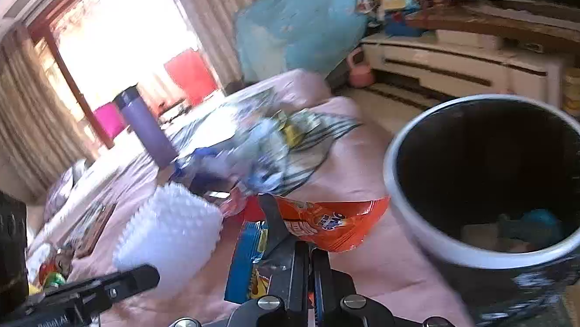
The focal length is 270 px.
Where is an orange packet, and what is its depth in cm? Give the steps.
Position in the image: (331, 225)
Opposite edges: (331, 202), (331, 252)
Apparent size = 252 - 202 = 50 px
Real size ~ 2.6 cm
Depth = focal length * real size / apparent size = 270 * 2.6 / 50 = 14.0 cm
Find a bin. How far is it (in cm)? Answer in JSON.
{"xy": [414, 212], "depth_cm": 17.4}
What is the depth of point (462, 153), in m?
0.267
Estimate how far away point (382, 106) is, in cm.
138.0
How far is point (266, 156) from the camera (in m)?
0.288
